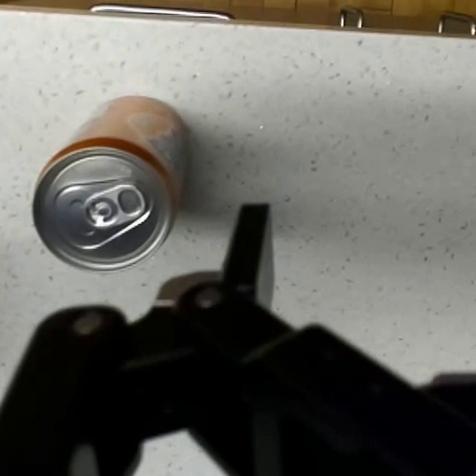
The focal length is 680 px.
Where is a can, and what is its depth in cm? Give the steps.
Pixel: (111, 178)
Edge pixels: (50, 161), (178, 203)
Size in the image = sqrt((178 - 50)^2 + (203 - 161)^2) = 135 px
Actual size ≈ 5.2 cm
Distance = focal length * actual size / size in the image = 680 * 5.2 / 135 = 26.2 cm
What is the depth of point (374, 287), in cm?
41.5
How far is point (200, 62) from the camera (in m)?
0.365
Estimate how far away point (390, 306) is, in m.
0.420
